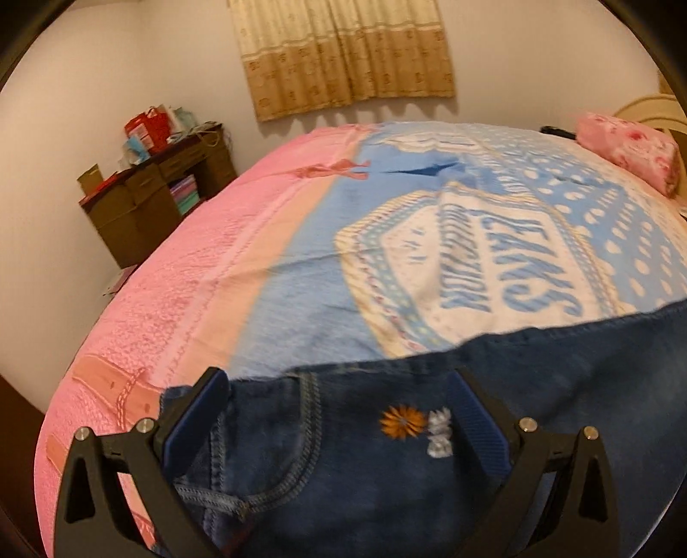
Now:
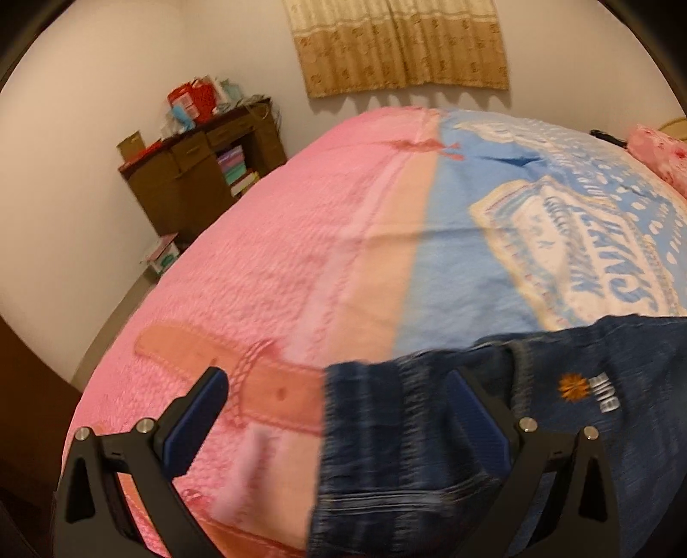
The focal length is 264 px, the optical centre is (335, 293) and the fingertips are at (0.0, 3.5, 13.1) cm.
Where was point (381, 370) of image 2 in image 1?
[195, 392]
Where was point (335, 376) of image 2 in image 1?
[165, 395]
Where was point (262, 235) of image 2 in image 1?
[155, 281]
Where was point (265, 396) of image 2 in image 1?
[138, 409]
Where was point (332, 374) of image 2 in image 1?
[164, 394]
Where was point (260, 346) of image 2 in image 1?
[138, 373]
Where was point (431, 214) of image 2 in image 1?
[293, 246]
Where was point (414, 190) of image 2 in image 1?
[289, 222]
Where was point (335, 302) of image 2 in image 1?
[189, 337]
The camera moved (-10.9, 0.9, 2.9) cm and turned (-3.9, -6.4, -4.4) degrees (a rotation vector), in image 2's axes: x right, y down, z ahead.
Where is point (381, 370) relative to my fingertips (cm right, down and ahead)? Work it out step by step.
Same point in image 1: (195, 392)
Lens distortion: too large to triangulate
Depth ≈ 14.0 cm
Right of the camera = (x − centre x) × depth ÷ focal length = (381 − 335) × 14.0 ÷ 264 = 2.4 cm
Down from the camera = (y − centre y) × depth ÷ focal length = (370 − 293) × 14.0 ÷ 264 = 4.1 cm
From the fingertips = (right, down, depth) − fingertips = (2.4, 4.1, 14.0) − (0.0, 3.5, 13.1) = (2.4, 0.6, 0.9) cm
Would the fingertips close on that exact spot? maybe
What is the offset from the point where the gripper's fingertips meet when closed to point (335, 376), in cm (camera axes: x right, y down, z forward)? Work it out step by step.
Same point in image 1: (165, 395)
Lens distortion: too large to triangulate
Depth ≈ 13.9 cm
Right of the camera = (x − centre x) × depth ÷ focal length = (335 − 335) × 13.9 ÷ 264 = 0.0 cm
Down from the camera = (y − centre y) × depth ÷ focal length = (376 − 293) × 13.9 ÷ 264 = 4.4 cm
From the fingertips = (right, down, depth) − fingertips = (0.0, 4.4, 13.9) − (0.0, 3.5, 13.1) = (0.0, 0.9, 0.8) cm
Would the fingertips close on that exact spot? maybe
